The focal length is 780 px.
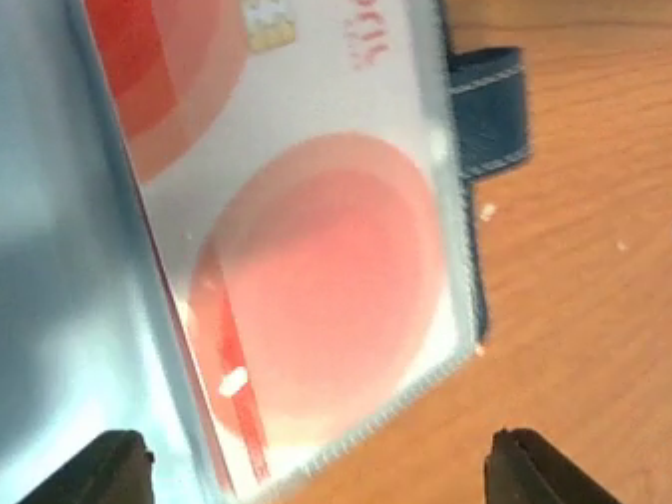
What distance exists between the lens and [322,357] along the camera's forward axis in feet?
0.439

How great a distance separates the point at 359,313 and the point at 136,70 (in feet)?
0.193

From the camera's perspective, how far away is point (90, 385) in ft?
0.380

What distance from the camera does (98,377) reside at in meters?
0.116

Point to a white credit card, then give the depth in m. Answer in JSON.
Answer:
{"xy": [300, 170], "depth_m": 0.121}

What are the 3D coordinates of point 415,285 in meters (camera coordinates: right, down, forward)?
(0.014, 0.006, 0.145)

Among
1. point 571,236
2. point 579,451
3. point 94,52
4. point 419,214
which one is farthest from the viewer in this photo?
point 579,451

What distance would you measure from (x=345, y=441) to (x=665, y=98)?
0.145 metres

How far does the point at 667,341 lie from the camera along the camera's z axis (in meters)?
0.252

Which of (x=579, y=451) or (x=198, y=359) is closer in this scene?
(x=198, y=359)

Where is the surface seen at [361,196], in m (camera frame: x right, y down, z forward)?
(0.004, -0.010, 0.131)

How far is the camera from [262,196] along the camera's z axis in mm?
118

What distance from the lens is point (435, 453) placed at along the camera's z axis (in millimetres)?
181

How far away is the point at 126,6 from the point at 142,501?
0.209 feet

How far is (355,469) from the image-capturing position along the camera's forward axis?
16.3 centimetres

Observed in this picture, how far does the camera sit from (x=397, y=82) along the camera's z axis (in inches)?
5.12

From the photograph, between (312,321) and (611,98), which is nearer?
(312,321)

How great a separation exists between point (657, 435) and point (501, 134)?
0.152m
